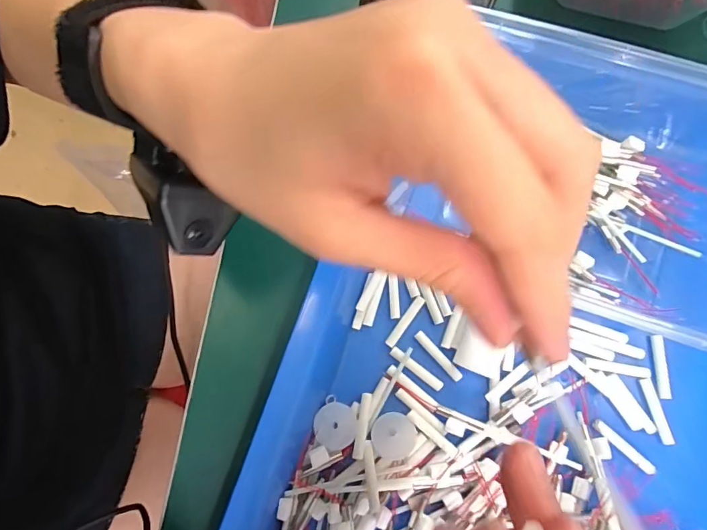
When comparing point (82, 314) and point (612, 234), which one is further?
point (82, 314)

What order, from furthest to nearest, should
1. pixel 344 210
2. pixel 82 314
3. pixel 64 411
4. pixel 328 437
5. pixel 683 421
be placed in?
pixel 82 314, pixel 64 411, pixel 683 421, pixel 328 437, pixel 344 210

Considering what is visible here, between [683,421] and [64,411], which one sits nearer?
[683,421]

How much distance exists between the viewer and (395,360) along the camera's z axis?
227 mm

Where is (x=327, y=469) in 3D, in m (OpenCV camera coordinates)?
(-0.013, 0.099, 0.216)

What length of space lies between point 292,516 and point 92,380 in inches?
10.93

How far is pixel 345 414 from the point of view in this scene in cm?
21.9

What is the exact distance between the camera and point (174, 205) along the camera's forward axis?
165 mm

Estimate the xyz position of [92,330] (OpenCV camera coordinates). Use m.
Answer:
(-0.243, 0.061, 0.408)

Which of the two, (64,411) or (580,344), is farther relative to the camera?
(64,411)

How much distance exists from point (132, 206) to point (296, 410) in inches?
14.85

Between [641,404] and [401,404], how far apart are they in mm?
116

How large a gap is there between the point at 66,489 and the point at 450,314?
0.340 metres

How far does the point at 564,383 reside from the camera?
8.76 inches

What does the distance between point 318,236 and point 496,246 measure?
0.044 meters

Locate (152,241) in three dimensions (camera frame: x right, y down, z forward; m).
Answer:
(-0.212, -0.025, 0.463)

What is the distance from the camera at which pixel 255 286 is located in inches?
9.64

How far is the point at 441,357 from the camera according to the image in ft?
0.744

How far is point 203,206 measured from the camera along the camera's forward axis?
0.559ft

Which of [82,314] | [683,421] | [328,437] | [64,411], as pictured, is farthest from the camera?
[82,314]

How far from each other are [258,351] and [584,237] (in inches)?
7.36

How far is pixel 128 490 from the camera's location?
16.28 inches

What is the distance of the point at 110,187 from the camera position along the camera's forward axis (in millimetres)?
471
